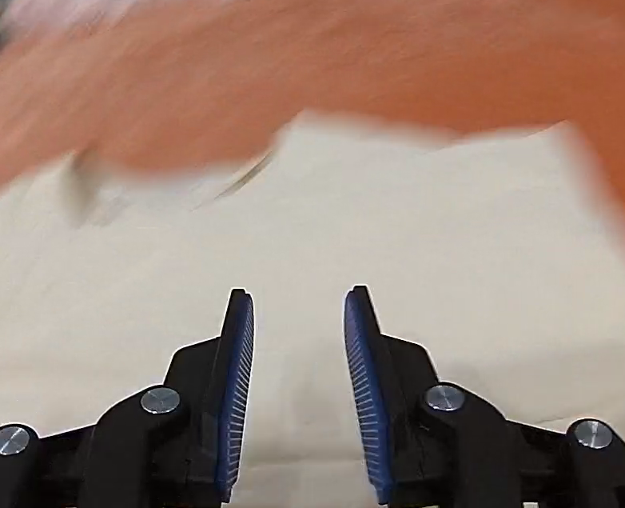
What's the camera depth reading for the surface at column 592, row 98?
396 mm
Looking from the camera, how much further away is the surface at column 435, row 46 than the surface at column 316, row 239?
270 mm
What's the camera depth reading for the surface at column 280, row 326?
235 mm
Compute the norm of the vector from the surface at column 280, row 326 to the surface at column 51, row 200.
227 mm
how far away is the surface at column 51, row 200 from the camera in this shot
345 mm
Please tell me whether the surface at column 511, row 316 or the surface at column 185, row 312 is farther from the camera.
the surface at column 185, row 312
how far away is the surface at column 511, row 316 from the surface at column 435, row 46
438 mm
